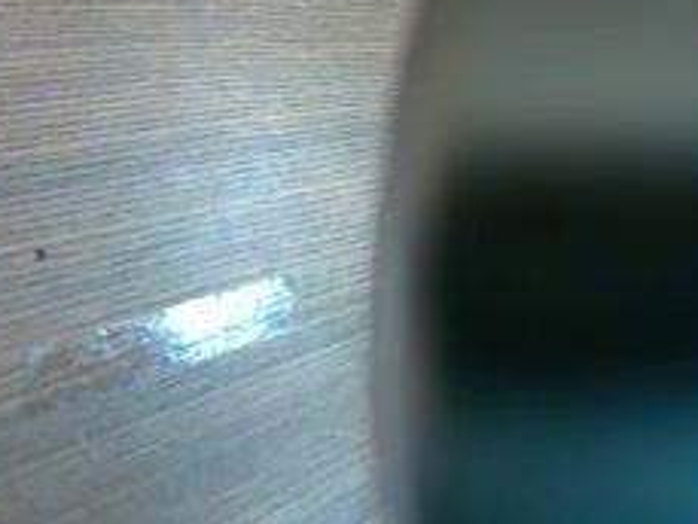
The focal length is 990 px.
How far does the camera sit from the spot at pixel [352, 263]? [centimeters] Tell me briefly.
Depth: 35.7 cm.
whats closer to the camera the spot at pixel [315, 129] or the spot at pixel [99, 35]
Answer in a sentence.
That's the spot at pixel [99, 35].
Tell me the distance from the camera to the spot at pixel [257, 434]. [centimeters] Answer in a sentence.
I'd say 32.7 cm.
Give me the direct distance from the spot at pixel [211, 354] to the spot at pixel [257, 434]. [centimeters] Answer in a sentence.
My estimate is 3.1 cm.
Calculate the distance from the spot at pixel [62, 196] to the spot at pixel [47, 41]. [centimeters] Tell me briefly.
Approximately 4.1 cm.
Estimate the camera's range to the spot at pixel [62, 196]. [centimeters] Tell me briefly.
Around 28.0 cm.
